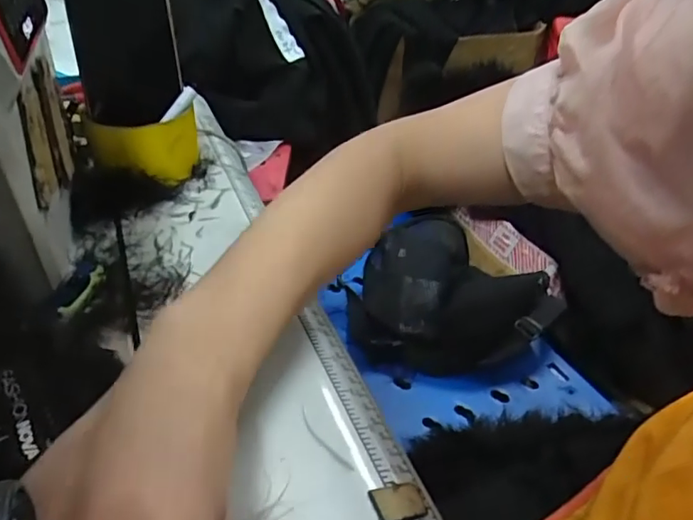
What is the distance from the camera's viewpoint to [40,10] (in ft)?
1.149

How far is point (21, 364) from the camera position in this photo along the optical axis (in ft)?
0.822

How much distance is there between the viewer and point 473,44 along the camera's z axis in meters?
1.991

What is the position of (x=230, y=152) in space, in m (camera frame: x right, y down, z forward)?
(-0.115, -0.107, 0.548)

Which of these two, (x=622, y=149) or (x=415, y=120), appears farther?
(x=415, y=120)

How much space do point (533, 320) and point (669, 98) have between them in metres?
0.492

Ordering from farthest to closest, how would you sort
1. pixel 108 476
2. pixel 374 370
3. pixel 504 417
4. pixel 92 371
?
pixel 374 370
pixel 504 417
pixel 92 371
pixel 108 476

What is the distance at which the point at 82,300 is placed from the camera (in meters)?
0.334

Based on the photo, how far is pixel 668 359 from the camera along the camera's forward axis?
78.9cm

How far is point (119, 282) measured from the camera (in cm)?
35.2

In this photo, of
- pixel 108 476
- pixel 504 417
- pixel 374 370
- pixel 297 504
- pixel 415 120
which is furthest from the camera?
pixel 374 370

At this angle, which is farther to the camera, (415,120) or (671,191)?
(415,120)

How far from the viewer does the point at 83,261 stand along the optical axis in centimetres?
36.8

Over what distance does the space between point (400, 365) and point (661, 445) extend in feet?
1.138

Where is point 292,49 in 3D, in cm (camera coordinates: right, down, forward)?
(-12.2, -46.9, 123.3)

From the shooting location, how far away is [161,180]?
0.439m

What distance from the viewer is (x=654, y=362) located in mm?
789

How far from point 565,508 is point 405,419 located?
25.2cm

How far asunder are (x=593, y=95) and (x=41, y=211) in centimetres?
29.1

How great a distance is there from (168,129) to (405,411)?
0.413 metres

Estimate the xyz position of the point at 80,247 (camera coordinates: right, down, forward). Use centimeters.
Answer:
(-18.4, -0.9, 38.2)

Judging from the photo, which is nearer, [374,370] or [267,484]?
[267,484]

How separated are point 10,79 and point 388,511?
263mm
